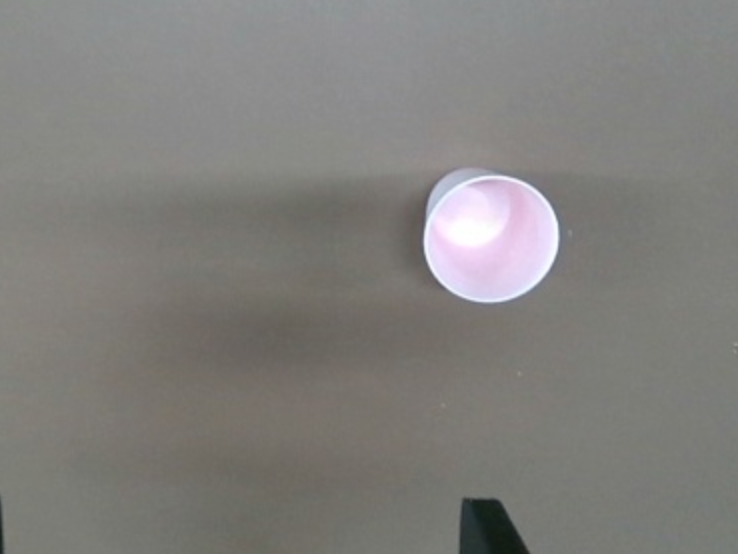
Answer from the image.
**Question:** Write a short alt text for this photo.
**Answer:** Pale cup seen from above

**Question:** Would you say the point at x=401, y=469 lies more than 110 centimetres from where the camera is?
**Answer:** no

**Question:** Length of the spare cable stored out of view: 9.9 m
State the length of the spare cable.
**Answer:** The spare cable is 9.9 m long.

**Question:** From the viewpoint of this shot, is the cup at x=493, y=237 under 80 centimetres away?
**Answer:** yes

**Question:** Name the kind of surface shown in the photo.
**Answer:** A plain grey-brown surface

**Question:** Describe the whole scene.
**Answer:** A single white or pale pink cup stands on a plain grey-brown surface, viewed from above. Soft shadows stretch across the surface, and a few tiny specks are scattered on it. Dark shapes, likely parts of the gripper, poke in at the bottom edge.

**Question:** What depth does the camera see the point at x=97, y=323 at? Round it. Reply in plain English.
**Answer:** That's 55 centimetres.

